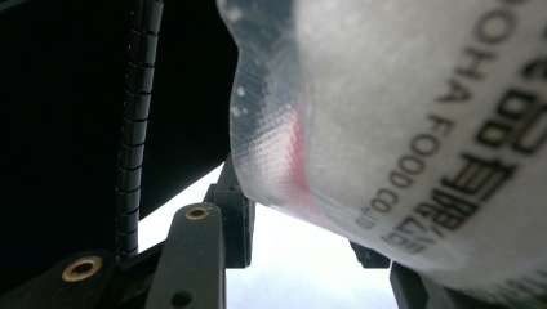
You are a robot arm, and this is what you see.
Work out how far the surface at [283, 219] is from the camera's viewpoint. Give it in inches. It's 12.5 inches away.
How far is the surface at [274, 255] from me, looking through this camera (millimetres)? That's 285 millimetres.
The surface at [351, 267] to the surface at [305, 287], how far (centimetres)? Best guess: 4.5 centimetres.
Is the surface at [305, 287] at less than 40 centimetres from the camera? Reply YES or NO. YES
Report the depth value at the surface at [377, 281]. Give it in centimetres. It's 23.1 centimetres away.
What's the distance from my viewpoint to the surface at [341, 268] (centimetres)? 25.0 centimetres from the camera.
